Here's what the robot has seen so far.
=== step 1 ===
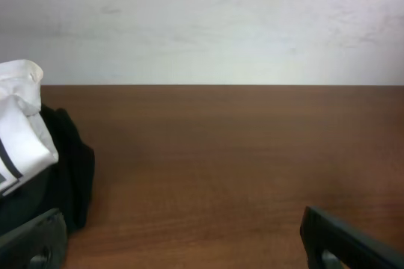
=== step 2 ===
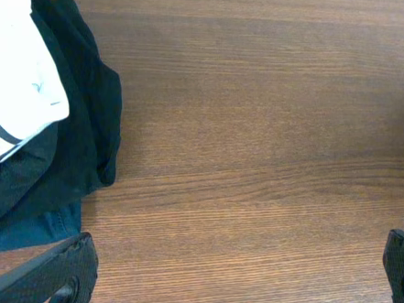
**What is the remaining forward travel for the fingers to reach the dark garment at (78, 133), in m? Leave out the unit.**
0.170

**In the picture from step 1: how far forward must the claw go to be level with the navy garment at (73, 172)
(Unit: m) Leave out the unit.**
0.193

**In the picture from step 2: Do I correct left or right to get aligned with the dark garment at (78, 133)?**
left

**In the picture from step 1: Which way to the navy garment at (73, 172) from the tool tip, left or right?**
left

